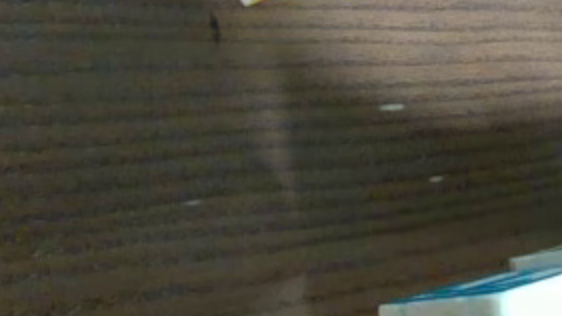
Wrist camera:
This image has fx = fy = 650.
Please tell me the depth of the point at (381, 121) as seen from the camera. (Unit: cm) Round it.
13 centimetres

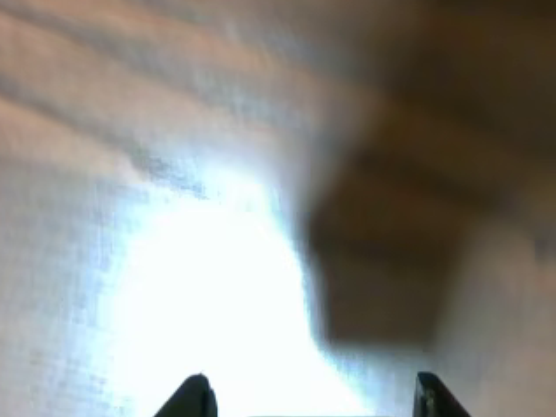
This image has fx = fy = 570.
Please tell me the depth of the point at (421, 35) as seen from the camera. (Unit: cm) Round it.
11 centimetres

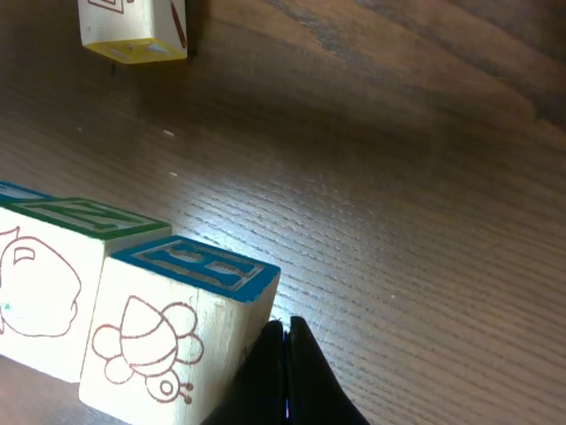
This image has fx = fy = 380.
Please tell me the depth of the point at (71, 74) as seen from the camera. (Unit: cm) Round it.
17 centimetres

